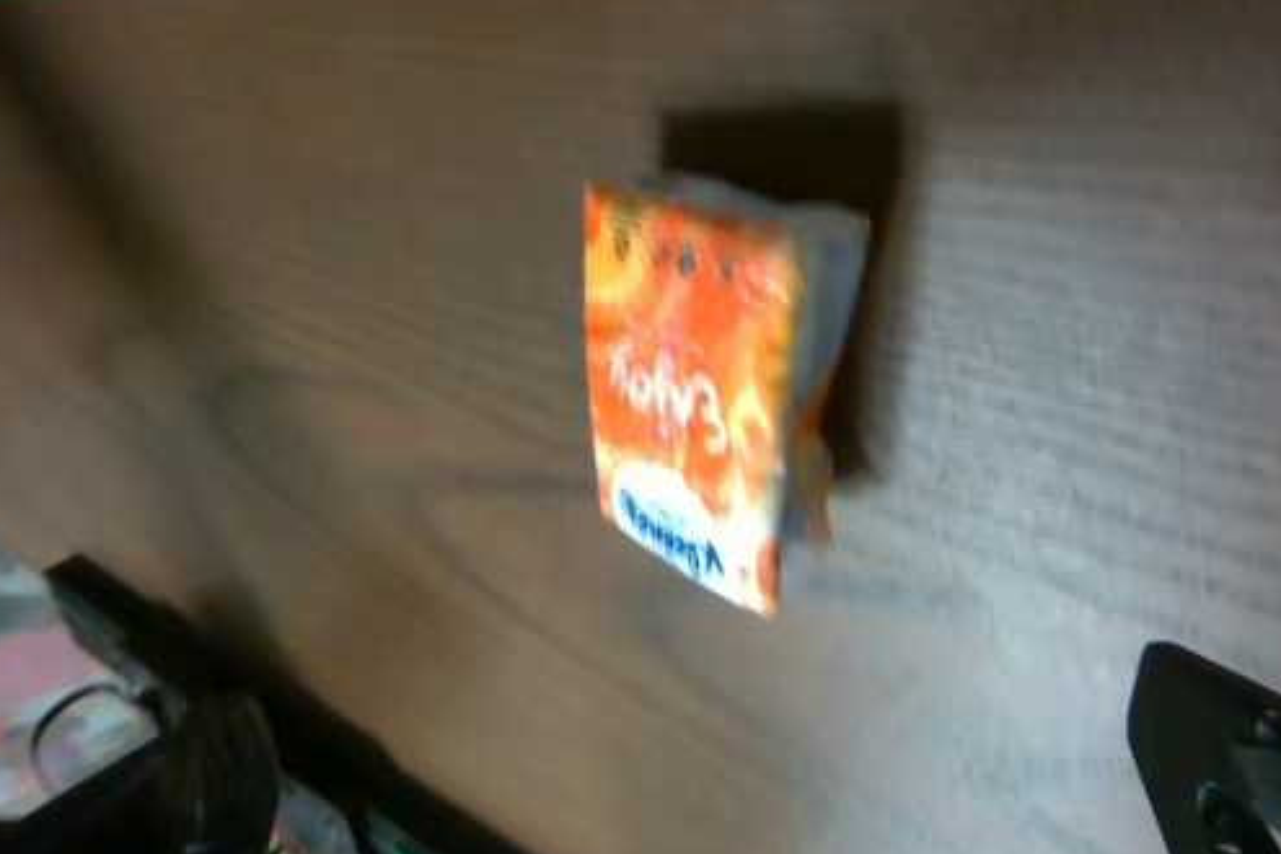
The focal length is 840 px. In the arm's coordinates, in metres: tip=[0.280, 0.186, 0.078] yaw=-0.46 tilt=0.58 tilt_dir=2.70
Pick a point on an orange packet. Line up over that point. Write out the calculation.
Orange packet: pixel (720, 267)
Spot straight below the gripper: (933, 448)
Offset right in the image ~ -0.028 m
Offset up in the image ~ 0.040 m
Image right, in the arm's axes = (cos(yaw), sin(yaw)) = (cos(-0.46), sin(-0.46)) = (0.896, -0.444)
Image up, in the arm's axes = (-sin(yaw), cos(yaw)) = (0.444, 0.896)
Move = offset right * image right + offset up * image up = -0.028 * (0.896, -0.444) + 0.040 * (0.444, 0.896) = (-0.007, 0.048) m
Goal = tip + move = (0.280, 0.186) + (-0.007, 0.048) = (0.273, 0.234) m
Distance to move = sqrt((-0.007)**2 + 0.048**2) = 0.049 m
Lined up before the move (within 0.02 m)? 0.049 >= 0.02, so no
